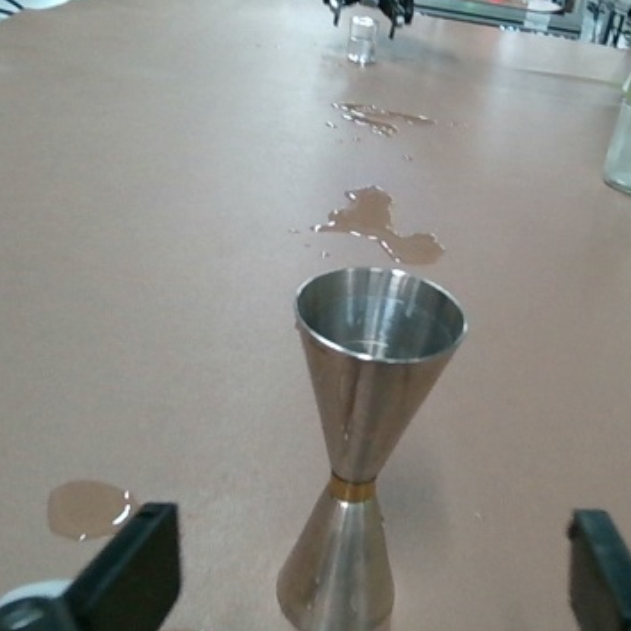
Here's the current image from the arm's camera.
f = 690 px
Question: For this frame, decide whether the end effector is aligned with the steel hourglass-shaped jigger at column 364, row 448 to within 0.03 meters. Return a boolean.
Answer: true

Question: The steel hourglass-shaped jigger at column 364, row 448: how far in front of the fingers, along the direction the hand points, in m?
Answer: about 0.037 meters

